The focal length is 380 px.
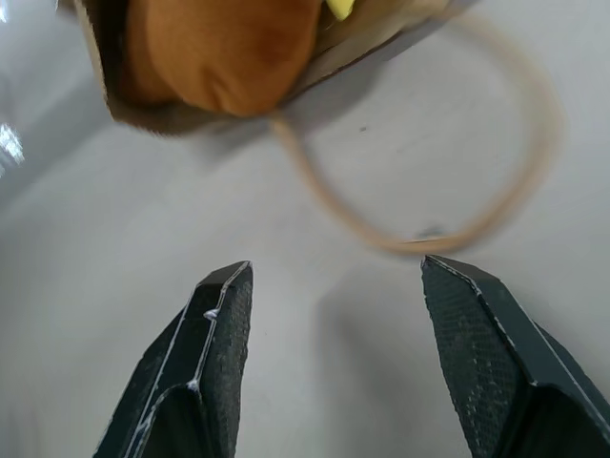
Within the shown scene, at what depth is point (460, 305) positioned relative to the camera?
3.11 inches

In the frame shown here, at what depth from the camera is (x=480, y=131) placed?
4.64 inches

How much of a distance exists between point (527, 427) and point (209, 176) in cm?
13.6

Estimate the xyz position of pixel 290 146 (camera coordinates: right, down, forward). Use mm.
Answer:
(-4, -32, 148)

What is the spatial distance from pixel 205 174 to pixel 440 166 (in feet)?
0.31

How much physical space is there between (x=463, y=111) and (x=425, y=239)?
4.7 centimetres

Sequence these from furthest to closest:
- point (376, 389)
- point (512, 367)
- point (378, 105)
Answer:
point (378, 105) → point (376, 389) → point (512, 367)

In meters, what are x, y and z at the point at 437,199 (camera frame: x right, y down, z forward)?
(0.042, -0.009, 0.115)

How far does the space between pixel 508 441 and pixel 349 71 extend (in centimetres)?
13.5

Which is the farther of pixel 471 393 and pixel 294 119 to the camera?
pixel 294 119

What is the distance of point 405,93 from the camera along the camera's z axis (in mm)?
137

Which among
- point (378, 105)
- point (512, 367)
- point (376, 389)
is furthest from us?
point (378, 105)

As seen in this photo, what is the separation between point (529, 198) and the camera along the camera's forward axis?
0.10 m

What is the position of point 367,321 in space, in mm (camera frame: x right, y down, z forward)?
(19, 26, 107)

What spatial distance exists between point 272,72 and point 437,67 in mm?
61

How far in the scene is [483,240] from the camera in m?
0.10

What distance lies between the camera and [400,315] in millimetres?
103

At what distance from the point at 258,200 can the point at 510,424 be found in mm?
105

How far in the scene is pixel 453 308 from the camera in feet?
0.27

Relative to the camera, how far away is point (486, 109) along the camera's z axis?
0.12 meters

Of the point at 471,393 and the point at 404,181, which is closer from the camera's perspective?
the point at 471,393

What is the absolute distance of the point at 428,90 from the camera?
13.3 cm
